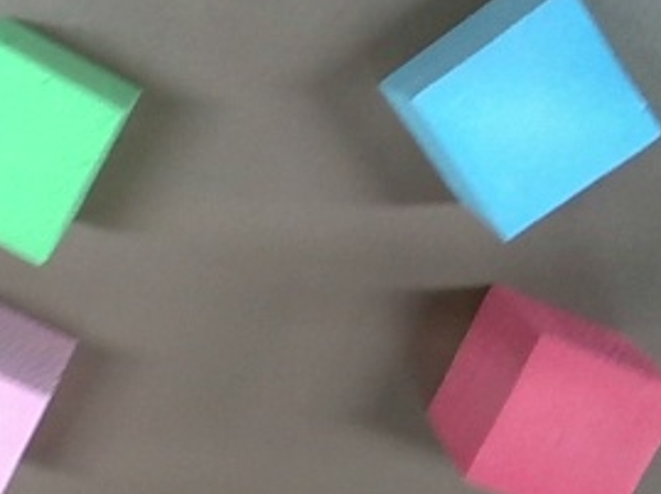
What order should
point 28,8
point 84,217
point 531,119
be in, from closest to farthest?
point 531,119
point 28,8
point 84,217

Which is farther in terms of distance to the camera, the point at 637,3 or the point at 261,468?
the point at 261,468

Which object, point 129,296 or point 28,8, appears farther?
point 129,296

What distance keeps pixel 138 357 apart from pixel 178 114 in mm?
103

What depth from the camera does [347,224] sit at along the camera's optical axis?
15.20 inches

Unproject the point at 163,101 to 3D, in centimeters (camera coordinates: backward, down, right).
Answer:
(-36.4, -5.6, -6.5)

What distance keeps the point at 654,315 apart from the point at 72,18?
0.263 meters

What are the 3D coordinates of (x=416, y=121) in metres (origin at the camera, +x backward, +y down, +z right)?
(-0.340, -0.044, 0.029)

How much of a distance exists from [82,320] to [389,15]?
0.563 feet

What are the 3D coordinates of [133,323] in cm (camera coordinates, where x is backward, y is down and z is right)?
(-38.6, 3.1, -8.1)

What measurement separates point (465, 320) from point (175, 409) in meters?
0.126

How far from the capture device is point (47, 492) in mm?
403

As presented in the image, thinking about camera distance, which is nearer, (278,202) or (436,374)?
(278,202)

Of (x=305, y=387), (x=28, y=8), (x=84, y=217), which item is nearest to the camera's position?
(x=28, y=8)

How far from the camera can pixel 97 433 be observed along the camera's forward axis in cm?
39.8

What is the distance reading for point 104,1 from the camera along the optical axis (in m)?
0.351

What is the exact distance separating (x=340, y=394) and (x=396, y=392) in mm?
24

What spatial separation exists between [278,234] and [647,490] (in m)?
0.198

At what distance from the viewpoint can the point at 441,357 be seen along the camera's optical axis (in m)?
0.406

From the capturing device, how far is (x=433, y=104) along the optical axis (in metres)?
0.317

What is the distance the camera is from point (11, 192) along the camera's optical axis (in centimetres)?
30.6

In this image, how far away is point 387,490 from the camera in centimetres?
42.1

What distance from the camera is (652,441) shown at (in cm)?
35.9
